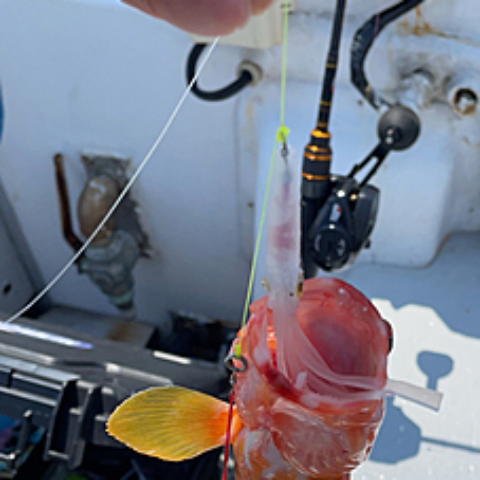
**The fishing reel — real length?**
Probably 0.14 m.

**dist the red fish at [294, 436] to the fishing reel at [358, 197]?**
roughly 0.32 m

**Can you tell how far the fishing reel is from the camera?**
Around 0.75 m.

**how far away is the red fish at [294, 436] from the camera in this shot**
Approximately 0.47 m.

